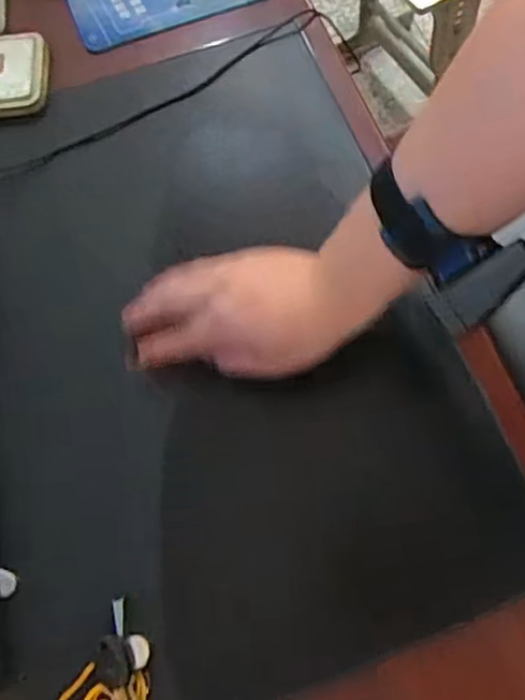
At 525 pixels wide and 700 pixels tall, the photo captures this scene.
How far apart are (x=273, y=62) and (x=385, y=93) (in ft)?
2.918

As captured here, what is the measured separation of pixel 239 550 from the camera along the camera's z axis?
524 millimetres

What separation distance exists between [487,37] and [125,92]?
0.361 m

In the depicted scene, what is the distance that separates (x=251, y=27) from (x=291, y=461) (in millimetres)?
399

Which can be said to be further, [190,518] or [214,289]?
[190,518]

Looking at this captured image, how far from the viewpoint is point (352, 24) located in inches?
60.25

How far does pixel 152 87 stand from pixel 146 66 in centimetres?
2.7

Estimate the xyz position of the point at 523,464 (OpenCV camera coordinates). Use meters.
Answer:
(0.191, 0.083, 0.501)

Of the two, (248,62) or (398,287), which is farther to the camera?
(248,62)

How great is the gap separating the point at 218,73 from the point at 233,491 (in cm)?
36.4

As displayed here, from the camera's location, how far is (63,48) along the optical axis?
0.627 m

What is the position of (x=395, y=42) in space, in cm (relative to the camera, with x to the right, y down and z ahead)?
(29.8, -68.8, 148.1)

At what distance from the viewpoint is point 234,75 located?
612 mm

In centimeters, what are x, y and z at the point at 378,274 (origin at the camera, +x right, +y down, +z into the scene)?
(7.2, -4.7, 41.9)

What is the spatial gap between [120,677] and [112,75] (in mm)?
480

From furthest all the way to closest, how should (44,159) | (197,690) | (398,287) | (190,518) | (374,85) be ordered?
(374,85)
(44,159)
(190,518)
(197,690)
(398,287)

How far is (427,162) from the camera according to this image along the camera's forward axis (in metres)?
0.378

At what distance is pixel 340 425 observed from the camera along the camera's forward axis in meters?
0.557

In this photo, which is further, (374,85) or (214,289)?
(374,85)

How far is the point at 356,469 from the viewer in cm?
55.2

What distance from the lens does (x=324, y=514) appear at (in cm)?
54.2

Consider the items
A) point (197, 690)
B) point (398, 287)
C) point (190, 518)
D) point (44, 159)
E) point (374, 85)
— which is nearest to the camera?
point (398, 287)

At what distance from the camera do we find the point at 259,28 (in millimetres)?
627
